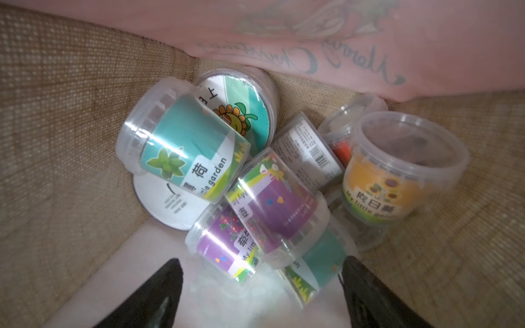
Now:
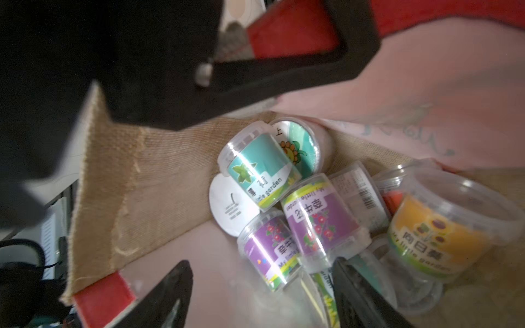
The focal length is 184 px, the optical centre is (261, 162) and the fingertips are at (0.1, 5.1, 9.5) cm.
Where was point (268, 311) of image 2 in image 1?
[239, 299]
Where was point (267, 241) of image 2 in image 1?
[223, 236]
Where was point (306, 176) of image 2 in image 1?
[259, 149]
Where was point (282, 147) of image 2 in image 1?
[222, 114]
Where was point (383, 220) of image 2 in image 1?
[337, 172]
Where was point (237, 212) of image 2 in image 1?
[181, 204]
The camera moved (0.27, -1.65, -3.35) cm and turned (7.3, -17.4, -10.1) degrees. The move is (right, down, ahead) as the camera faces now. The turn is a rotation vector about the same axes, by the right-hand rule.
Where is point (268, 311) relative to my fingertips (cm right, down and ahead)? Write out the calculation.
Same point in image 1: (239, 299)
Lens distortion: small, but non-square pixels can throw off triangulation
Depth by eye ~ 18.7 cm
Right of the camera ~ 0.7 cm
Down from the camera ~ 14.1 cm
From the fingertips = (right, down, depth) - fingertips = (0.7, 14.1, 18.7) - (0.1, 5.1, 9.5) = (0.6, 9.0, 9.2) cm
Is that point where the fingertips would close? no
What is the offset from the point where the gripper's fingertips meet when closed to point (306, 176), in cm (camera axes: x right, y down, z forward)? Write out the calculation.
Same point in image 1: (259, 149)
Lens distortion: small, but non-square pixels can throw off triangulation
Depth by eye ~ 20.6 cm
Right of the camera ~ 5.1 cm
Down from the camera ~ 1.4 cm
From the fingertips = (right, down, depth) - fingertips = (5.1, 1.4, 20.6) - (0.1, 5.1, 9.5) = (5.0, -3.7, 11.1) cm
Is that point where the fingertips would close? no
